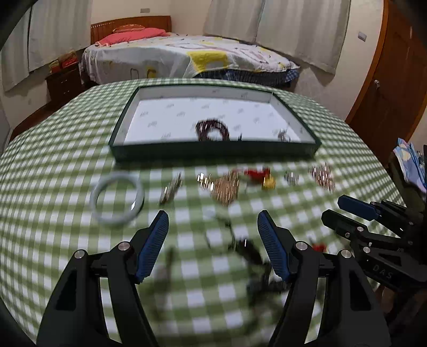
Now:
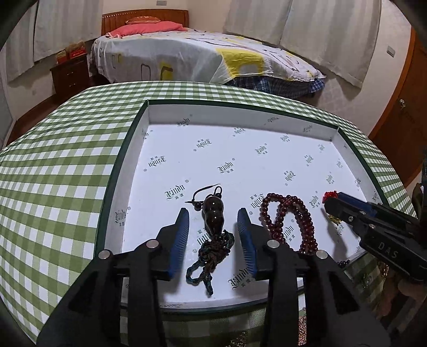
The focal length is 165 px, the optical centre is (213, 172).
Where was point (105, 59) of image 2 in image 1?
[97, 66]
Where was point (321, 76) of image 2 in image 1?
[294, 67]
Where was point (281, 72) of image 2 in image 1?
[246, 65]
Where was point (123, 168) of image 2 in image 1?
[128, 112]
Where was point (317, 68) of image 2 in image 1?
[291, 59]
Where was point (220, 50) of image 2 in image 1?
[190, 53]
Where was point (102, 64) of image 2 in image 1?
[94, 71]
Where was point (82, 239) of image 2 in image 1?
[101, 147]
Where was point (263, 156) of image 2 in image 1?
[206, 109]
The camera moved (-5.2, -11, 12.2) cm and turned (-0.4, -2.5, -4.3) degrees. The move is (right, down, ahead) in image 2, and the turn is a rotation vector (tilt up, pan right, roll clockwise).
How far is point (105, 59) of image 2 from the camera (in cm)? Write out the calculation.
Same point in image 1: (97, 66)
Lens distortion: too large to triangulate
Estimated depth ≈ 91.3 cm
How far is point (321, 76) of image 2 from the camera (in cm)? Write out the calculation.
Same point in image 1: (294, 67)
Lens distortion: too large to triangulate
Estimated depth ≈ 107.1 cm
